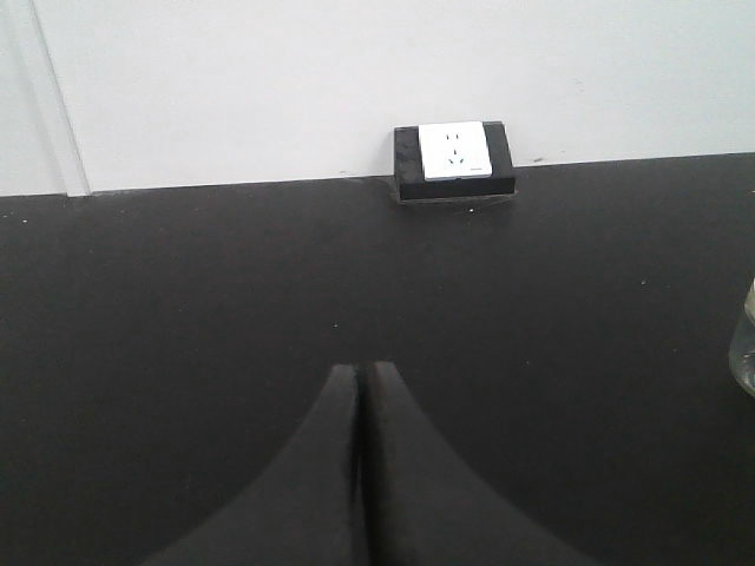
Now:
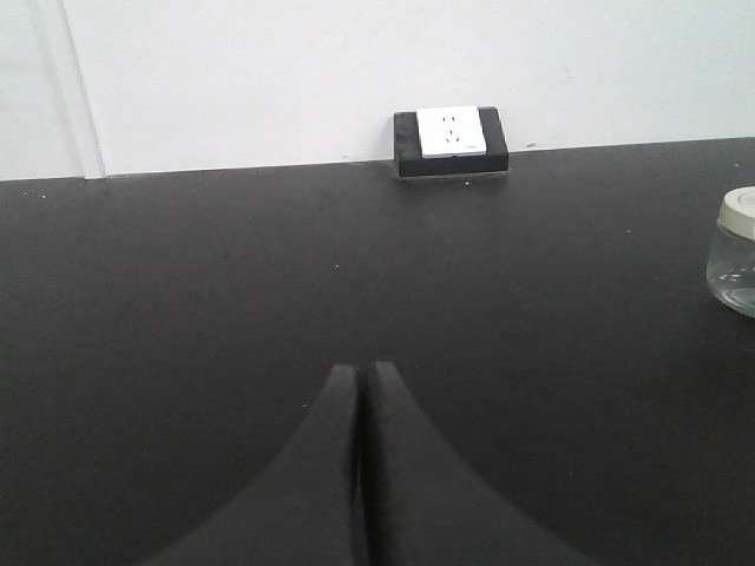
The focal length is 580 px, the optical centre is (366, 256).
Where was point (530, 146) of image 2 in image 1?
[537, 161]
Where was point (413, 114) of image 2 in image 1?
[415, 130]
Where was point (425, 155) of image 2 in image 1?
[427, 177]
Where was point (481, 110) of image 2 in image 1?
[487, 125]
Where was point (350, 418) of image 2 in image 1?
on the gripper
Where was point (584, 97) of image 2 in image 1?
[596, 110]
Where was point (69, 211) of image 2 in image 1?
[50, 243]
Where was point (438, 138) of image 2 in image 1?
[441, 159]
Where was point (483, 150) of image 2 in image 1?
[488, 172]
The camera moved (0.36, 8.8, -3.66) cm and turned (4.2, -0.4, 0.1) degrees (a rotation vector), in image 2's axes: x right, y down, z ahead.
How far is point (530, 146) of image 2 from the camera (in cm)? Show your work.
Same point in image 1: (537, 161)
Lens distortion: small
With the camera's turn undone = (537, 161) rotated by (-4.2, 0.4, -0.1) degrees = (540, 204)
Disparity in y = 204 - 146 = 58 px
Pixels from centre = 204 - 256 = -52 px
Depth = (focal length * move down - pixels from centre * move ahead) / disparity = (580 * 8.8 - (-52) * (-3.66)) / 58 = (5104 - 190.32) / 58 = 4913.68 / 58 = 84.7 cm
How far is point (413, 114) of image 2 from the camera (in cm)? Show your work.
Same point in image 1: (415, 130)
Lens distortion: small
With the camera's turn undone = (415, 130) rotated by (-4.2, 0.4, -0.1) degrees = (418, 174)
Disparity in y = 174 - 114 = 60 px
Pixels from centre = 174 - 256 = -82 px
Depth = (focal length * move down - pixels from centre * move ahead) / disparity = (580 * 8.8 - (-82) * (-3.66)) / 60 = (5104 - 300.12) / 60 = 4803.88 / 60 = 80.1 cm
